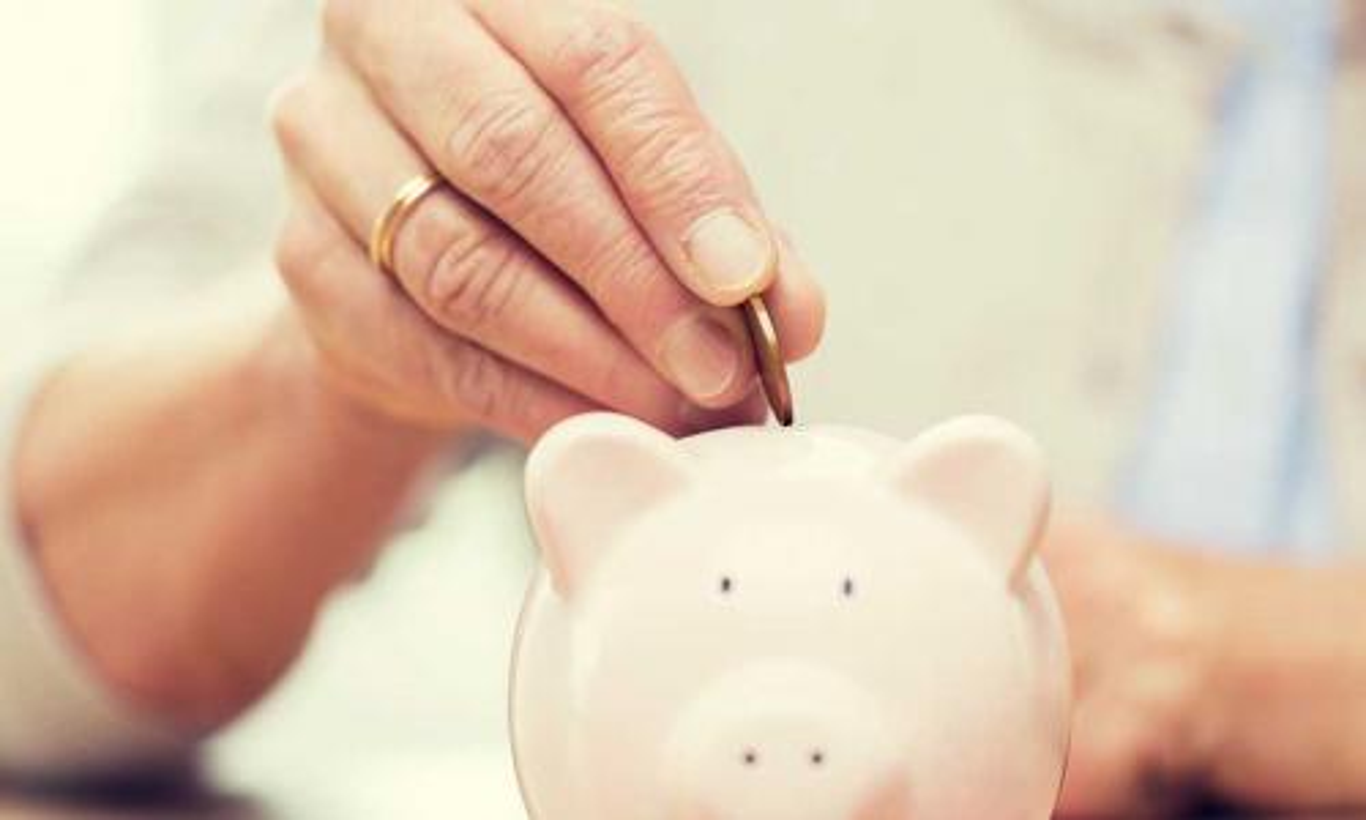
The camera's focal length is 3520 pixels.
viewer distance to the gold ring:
0.646 meters
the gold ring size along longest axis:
0.019 meters
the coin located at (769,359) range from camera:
0.595 meters
